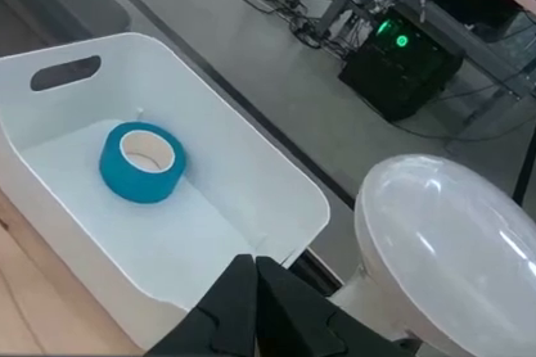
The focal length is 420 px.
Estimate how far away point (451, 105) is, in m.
3.058
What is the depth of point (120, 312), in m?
0.243
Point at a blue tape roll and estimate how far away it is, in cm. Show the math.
Location: (144, 184)
Edges: (104, 143), (177, 180)
Size in pixels = √((177 − 104)² + (180 − 143)²) = 82 px
Real size ≈ 6.0 cm
Distance = focal length × real size ÷ size in pixels = 420 × 6.0 ÷ 82 = 30.7 cm
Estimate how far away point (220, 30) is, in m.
2.400
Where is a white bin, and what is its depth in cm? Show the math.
Location: (147, 254)
Edges: (50, 243), (218, 96)
Size in pixels = √((218 − 50)² + (243 − 96)²) = 223 px
Real size ≈ 15.1 cm
Distance = focal length × real size ÷ size in pixels = 420 × 15.1 ÷ 223 = 28.4 cm
